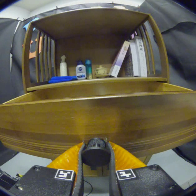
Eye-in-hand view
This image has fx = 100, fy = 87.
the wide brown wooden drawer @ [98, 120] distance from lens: 13 cm
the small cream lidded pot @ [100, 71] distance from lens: 56 cm
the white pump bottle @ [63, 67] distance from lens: 57 cm
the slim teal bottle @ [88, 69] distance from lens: 61 cm
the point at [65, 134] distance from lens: 14 cm
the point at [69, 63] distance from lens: 61 cm
